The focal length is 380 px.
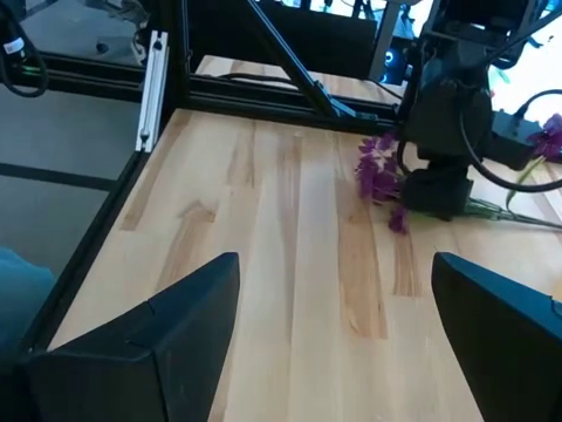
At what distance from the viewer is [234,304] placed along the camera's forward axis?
100 millimetres

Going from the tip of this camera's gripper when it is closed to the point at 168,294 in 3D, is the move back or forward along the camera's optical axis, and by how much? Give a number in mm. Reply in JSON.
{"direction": "back", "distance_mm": 29}

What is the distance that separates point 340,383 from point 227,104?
406 mm

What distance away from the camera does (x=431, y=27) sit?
31.2 centimetres

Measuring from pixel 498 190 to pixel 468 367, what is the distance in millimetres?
496

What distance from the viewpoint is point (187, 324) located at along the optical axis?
7.1cm

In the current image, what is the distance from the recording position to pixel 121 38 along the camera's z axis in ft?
8.498

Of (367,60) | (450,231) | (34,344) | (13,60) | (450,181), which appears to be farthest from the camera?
(367,60)

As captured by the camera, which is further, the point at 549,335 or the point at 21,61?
the point at 21,61

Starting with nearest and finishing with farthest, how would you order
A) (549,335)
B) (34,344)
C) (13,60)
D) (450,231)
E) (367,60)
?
(549,335) < (34,344) < (450,231) < (13,60) < (367,60)

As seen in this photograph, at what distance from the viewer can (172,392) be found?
66mm

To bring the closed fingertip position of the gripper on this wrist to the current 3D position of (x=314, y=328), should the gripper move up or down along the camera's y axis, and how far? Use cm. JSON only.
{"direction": "down", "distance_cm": 8.6}

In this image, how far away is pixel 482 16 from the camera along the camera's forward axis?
0.303m

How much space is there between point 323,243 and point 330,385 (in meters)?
0.148

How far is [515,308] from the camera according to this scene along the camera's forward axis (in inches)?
2.73

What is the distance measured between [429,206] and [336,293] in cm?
14.3

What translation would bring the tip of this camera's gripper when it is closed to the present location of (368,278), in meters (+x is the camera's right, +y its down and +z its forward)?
(0.069, 0.050, 0.271)

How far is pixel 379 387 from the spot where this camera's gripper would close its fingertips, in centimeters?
24.1

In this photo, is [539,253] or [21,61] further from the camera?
[21,61]

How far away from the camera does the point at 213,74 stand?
0.637 metres

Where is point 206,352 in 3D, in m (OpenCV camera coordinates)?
(-0.015, 0.029, 0.080)

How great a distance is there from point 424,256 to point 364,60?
3.692ft

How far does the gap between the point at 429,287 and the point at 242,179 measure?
0.797 ft

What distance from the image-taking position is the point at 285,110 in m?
0.558

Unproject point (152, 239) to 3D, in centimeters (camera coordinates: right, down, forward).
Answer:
(-12.6, 2.8, 38.7)

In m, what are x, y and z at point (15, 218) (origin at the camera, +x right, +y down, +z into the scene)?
(-0.947, 0.027, 1.430)
